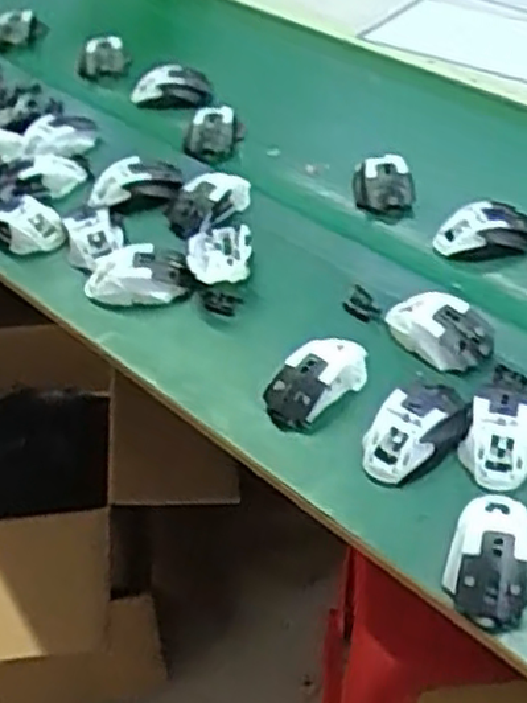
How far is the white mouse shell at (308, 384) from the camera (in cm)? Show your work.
Opposite edges: (268, 415), (361, 345)
True size ≈ 11.0 cm
Apparent size = sqrt((361 - 268)^2 + (415 - 345)^2) = 116 px
Focal length ≈ 900 px
Depth = focal length * true size / apparent size = 900 * 11.0 / 116 = 85.3 cm
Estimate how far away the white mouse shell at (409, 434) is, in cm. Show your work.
Opposite edges: (364, 434), (465, 433)
True size ≈ 9.0 cm
Apparent size = sqrt((465 - 364)^2 + (434 - 433)^2) = 101 px
Depth = focal length * true size / apparent size = 900 * 9.0 / 101 = 80.2 cm
